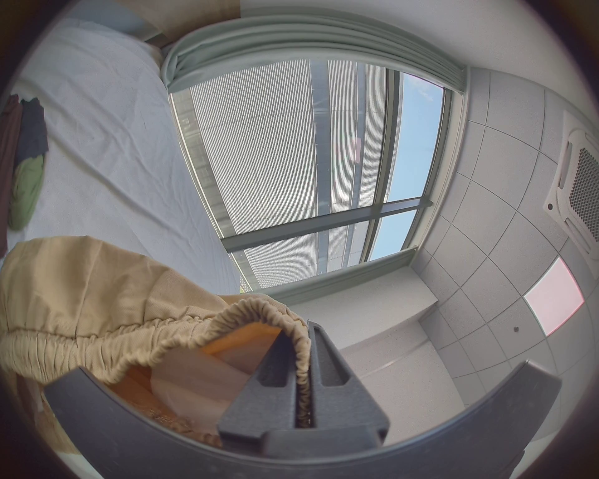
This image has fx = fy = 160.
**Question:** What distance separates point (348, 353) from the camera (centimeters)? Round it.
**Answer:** 203

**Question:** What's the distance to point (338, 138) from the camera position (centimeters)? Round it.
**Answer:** 114

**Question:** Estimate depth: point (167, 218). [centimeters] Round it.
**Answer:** 60

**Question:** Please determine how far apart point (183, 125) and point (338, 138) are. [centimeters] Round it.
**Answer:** 112

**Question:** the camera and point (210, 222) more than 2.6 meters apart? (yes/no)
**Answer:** no

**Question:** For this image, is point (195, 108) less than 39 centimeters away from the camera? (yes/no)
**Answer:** no

